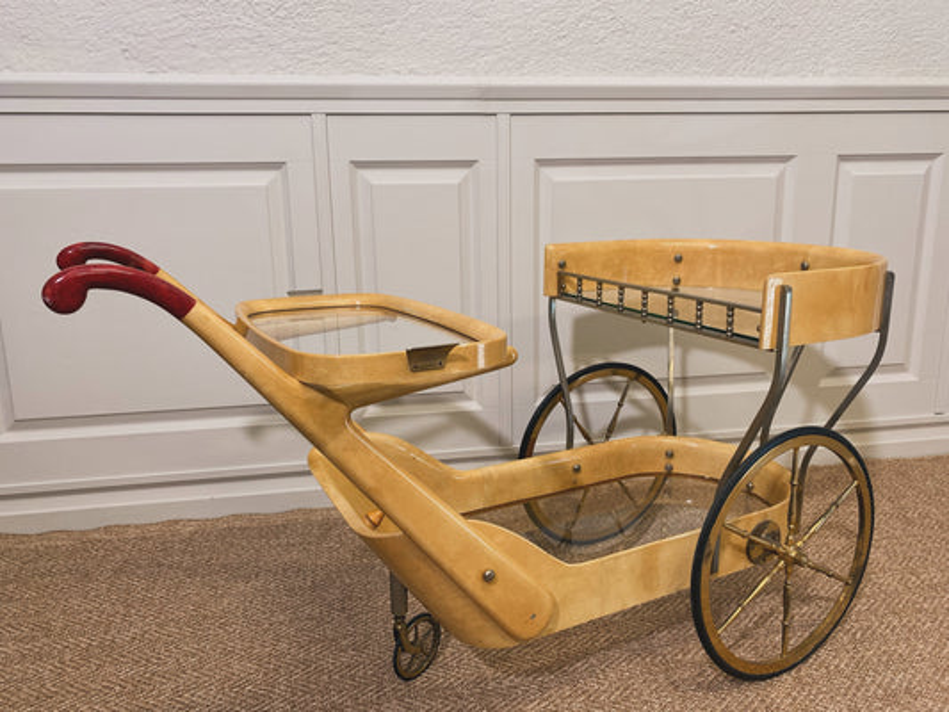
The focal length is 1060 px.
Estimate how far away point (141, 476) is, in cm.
155.8
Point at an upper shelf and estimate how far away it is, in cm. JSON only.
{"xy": [725, 287], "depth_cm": 138.1}
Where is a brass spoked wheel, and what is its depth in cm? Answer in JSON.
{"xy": [782, 552], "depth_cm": 117.2}
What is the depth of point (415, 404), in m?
1.622
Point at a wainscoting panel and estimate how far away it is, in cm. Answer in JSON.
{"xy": [422, 251], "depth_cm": 156.7}
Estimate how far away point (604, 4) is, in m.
1.560
